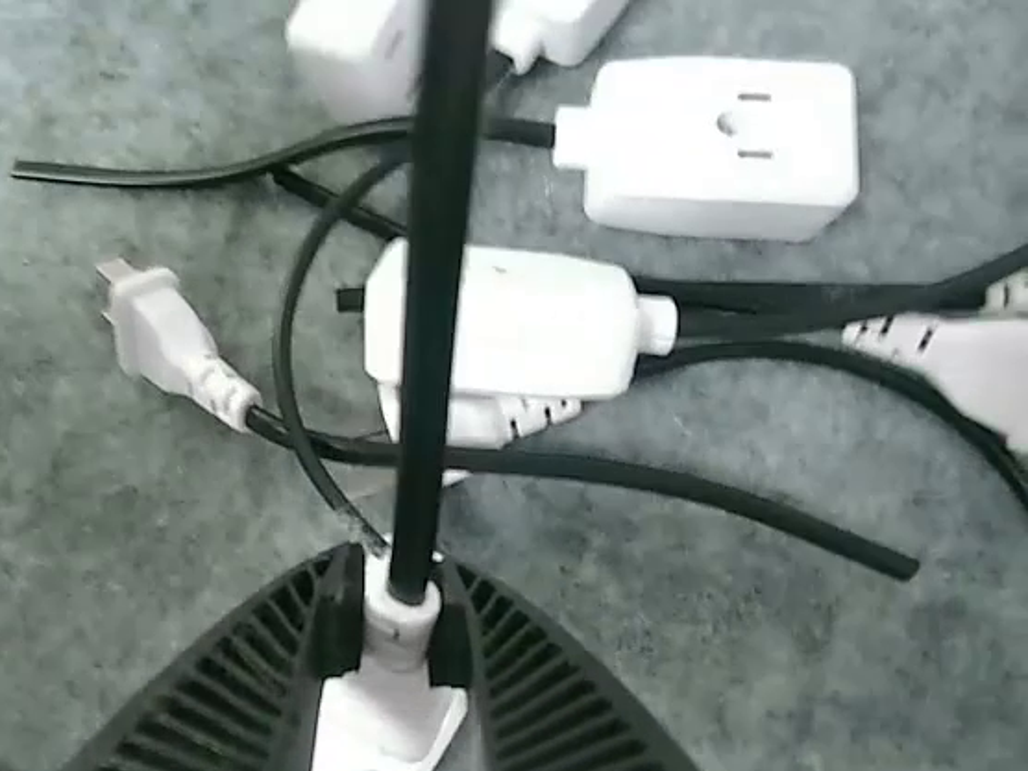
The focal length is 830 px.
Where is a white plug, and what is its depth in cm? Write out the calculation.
Location: (688, 146)
Edges: (557, 140), (858, 154)
Apparent size = sqrt((858 - 557)^2 + (154 - 140)^2) = 301 px
Physical size ≈ 5.6 cm
Depth = focal length * physical size / apparent size = 830 * 5.6 / 301 = 15.4 cm
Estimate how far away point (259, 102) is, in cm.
19.9
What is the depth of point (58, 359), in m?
0.192
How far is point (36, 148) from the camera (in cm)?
20.4
